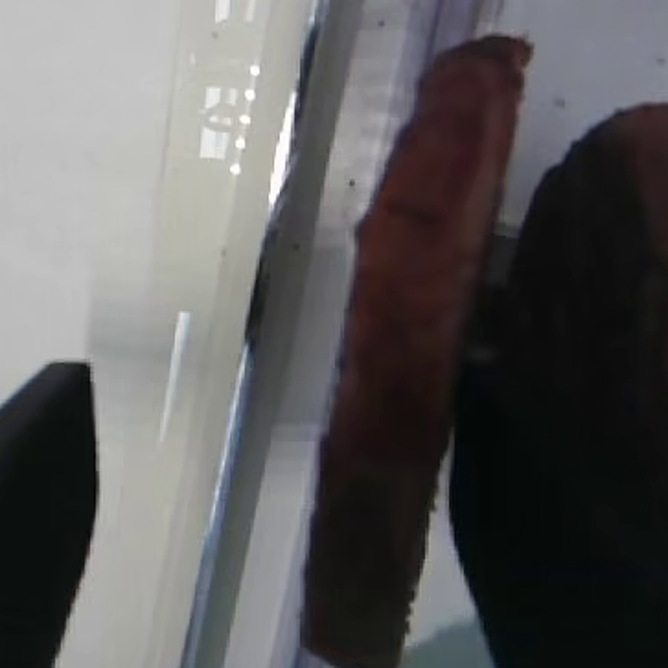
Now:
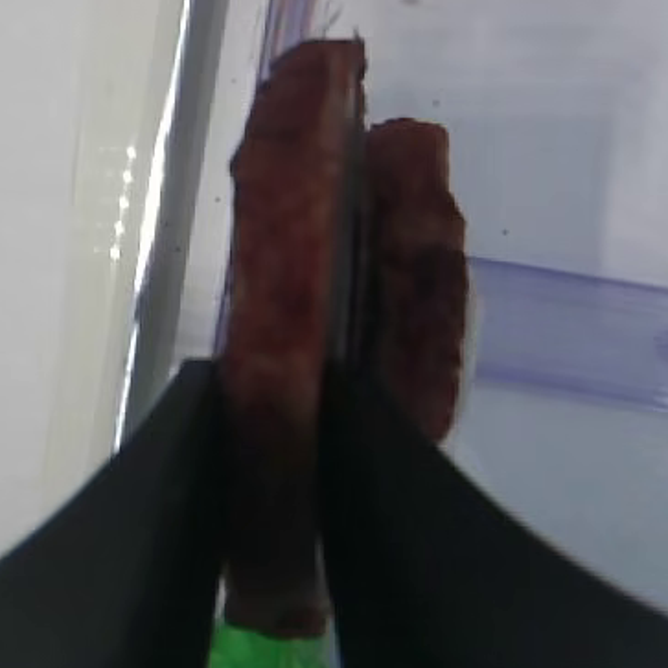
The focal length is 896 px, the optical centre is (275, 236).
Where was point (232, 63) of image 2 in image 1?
[382, 0]
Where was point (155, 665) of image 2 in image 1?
on the gripper
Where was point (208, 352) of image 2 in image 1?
[330, 379]
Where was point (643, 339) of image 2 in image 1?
out of view
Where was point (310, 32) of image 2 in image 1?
out of view
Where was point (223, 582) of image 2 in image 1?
on the gripper
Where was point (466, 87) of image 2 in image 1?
out of view
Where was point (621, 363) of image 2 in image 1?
out of view
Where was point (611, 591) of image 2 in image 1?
on the gripper
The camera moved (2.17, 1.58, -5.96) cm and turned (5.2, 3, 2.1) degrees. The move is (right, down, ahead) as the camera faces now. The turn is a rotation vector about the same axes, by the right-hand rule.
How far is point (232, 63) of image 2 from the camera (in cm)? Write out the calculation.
In image 1: (382, 0)
Lens distortion: small
Corrected for the turn = (382, 0) rotated by (-5.2, -3, -2.1) degrees = (326, 83)
Disparity in x = 326 - 232 = 94 px
Pixels from centre = 326 - 275 = 51 px
Depth = (focal length * move right - pixels from centre * move ahead) / disparity = (896 * 2.17 - 51 * (-5.96)) / 94 = (1944.32 - (-303.96)) / 94 = 2248.28 / 94 = 23.9 cm
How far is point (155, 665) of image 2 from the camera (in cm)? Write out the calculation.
In image 1: it moves with the camera, so can't triangulate
Depth by eye ≈ 5.9 cm
